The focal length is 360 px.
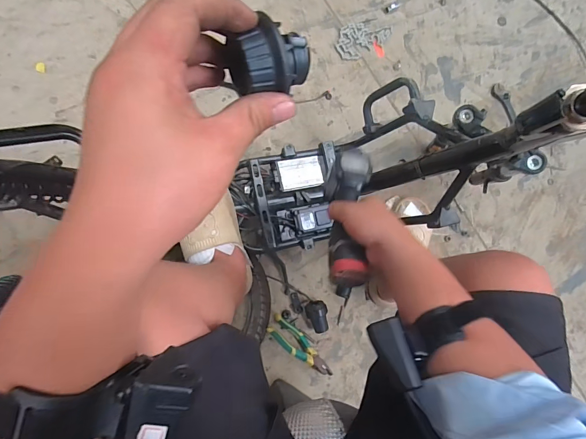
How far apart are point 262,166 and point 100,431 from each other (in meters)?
0.69

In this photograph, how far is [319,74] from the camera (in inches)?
37.76

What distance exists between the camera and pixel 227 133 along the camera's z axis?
0.19m

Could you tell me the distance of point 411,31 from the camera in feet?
3.28

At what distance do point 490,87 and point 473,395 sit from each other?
982mm

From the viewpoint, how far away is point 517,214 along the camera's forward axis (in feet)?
3.18

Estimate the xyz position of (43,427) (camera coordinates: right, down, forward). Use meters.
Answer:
(-0.119, 0.100, 0.176)

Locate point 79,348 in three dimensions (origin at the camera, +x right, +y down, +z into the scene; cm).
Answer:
(-10.6, 6.5, 18.2)

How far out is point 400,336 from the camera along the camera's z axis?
1.169 ft

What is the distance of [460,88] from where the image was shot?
39.30 inches

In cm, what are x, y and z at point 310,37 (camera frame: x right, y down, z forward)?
(4.7, -49.5, 96.8)

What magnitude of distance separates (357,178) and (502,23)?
918 millimetres

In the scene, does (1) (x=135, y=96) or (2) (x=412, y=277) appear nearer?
(1) (x=135, y=96)

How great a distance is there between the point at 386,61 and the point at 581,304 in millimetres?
883

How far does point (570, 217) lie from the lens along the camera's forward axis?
0.99 metres

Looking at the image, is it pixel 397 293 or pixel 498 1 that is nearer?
pixel 397 293

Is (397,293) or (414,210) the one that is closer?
(397,293)

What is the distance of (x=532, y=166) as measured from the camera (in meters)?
0.60

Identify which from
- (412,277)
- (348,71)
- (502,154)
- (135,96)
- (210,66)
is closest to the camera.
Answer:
(135,96)

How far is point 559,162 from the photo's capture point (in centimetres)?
99.8

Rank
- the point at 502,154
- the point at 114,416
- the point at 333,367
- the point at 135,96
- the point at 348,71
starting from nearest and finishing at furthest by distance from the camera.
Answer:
the point at 135,96, the point at 114,416, the point at 502,154, the point at 333,367, the point at 348,71

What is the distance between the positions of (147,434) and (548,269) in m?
1.13

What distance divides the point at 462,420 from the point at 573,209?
39.17 inches
